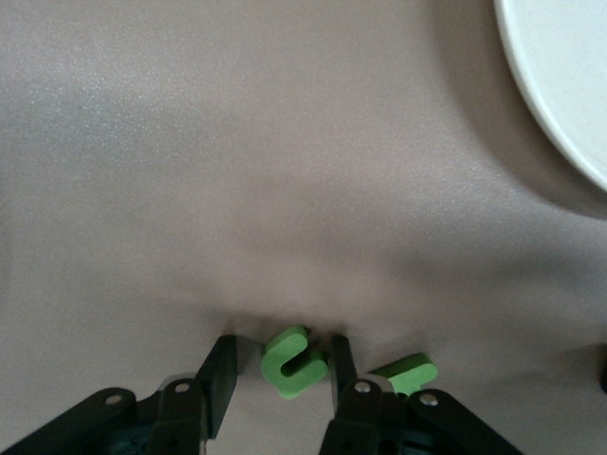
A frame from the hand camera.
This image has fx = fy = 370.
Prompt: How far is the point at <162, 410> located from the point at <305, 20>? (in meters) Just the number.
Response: 0.137

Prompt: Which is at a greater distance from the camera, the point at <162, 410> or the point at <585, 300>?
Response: point at <585, 300>

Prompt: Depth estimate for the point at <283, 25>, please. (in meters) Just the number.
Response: 0.133

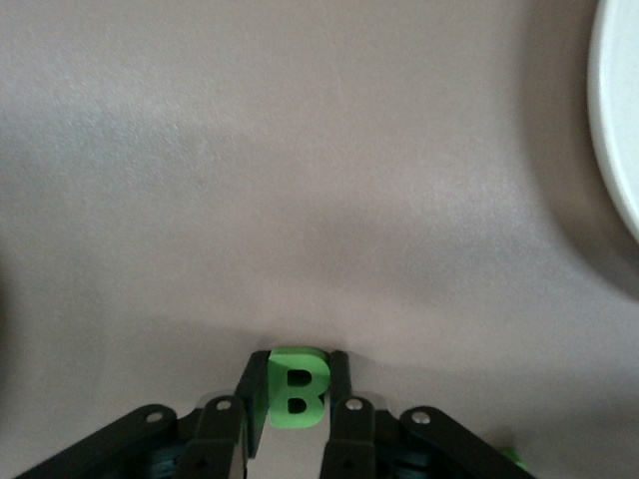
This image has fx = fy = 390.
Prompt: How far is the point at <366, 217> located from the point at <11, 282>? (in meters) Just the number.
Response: 0.143

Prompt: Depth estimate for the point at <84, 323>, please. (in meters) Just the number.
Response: 0.154

